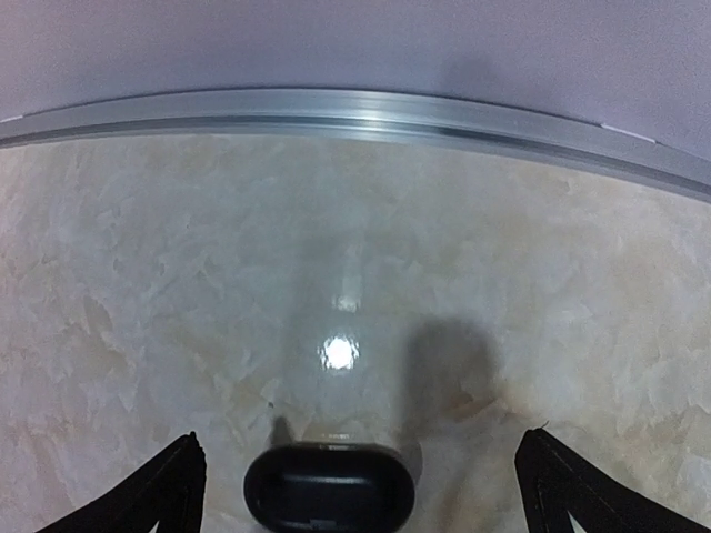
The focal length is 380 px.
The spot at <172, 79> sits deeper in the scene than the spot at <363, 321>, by 39 millimetres.
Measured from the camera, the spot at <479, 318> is 156 millimetres away.
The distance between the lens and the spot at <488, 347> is 153 millimetres.
